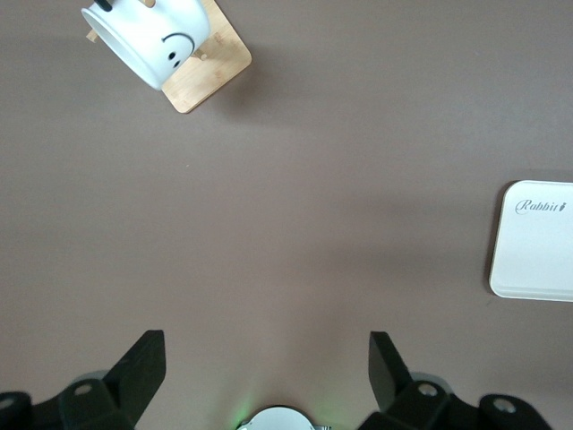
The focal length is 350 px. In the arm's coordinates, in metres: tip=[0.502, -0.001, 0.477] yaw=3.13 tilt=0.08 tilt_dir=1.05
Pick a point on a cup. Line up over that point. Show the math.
Cup: pixel (154, 39)
Where the gripper would land: (294, 210)
Offset right in the image ≈ -0.121 m
Offset up in the image ≈ 0.207 m
Image right, in the arm's axes = (cos(yaw), sin(yaw)) = (cos(3.13), sin(3.13)) = (-1.000, 0.012)
Image up, in the arm's axes = (-sin(yaw), cos(yaw)) = (-0.012, -1.000)
Move = offset right * image right + offset up * image up = -0.121 * (-1.000, 0.012) + 0.207 * (-0.012, -1.000) = (0.119, -0.208) m
Target = tip + move = (0.502, -0.001) + (0.119, -0.208) = (0.621, -0.209) m
Length of the move = sqrt(0.119^2 + (-0.208)^2) = 0.240 m
Lined up before moving (within 0.02 m)? 0.240 >= 0.02, so no
